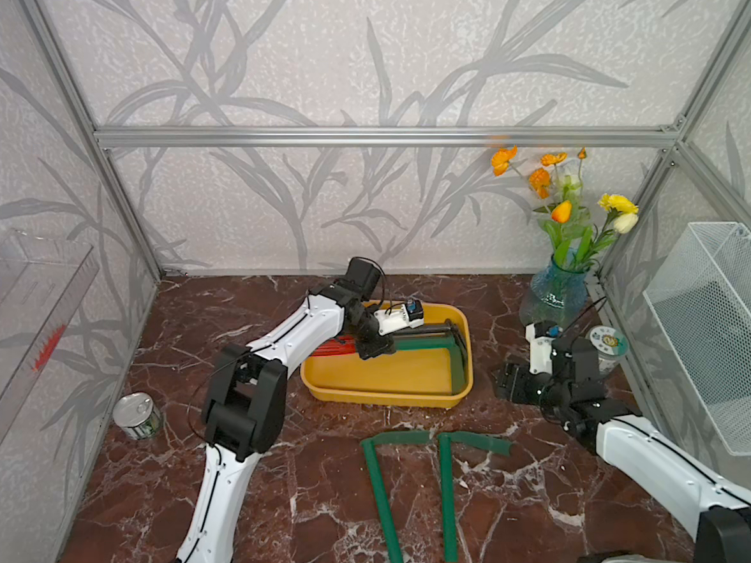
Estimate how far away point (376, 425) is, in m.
0.958
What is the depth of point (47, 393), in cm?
85.5
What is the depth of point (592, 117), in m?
0.957
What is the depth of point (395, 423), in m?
0.963
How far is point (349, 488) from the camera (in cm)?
87.7
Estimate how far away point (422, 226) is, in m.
1.173
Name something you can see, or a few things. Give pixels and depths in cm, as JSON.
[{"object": "tin can", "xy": [135, 413], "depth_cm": 91.9}, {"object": "artificial flower bouquet", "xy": [576, 237], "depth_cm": 96.5}]
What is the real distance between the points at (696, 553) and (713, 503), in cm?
5.1
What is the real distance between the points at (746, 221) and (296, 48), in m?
0.838
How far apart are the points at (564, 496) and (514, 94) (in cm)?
77.5
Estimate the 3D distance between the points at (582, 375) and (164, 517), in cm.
74.8
